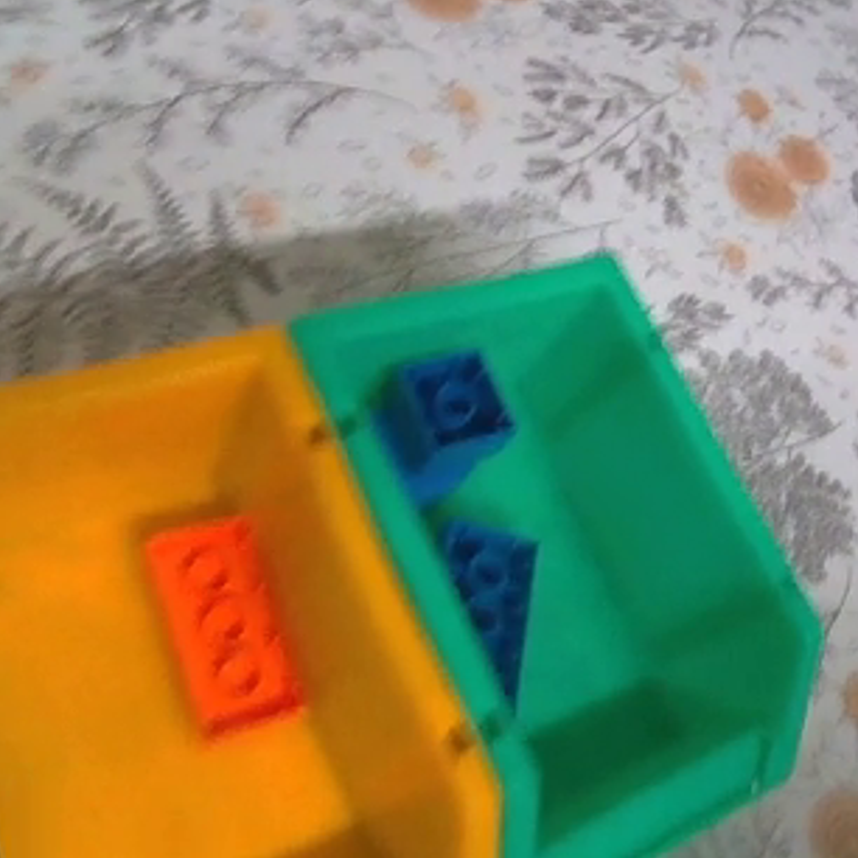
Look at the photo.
### How wide does the red-orange lego near column 228, row 637 measure? No need to be exact.
3 cm

### How far does the red-orange lego near column 228, row 637 extend at its longest? No need to be exact.
6 cm

### How far is it from the blue brick near column 444, row 419 over to the red-orange lego near column 228, row 637? No need to be exact.
9 cm

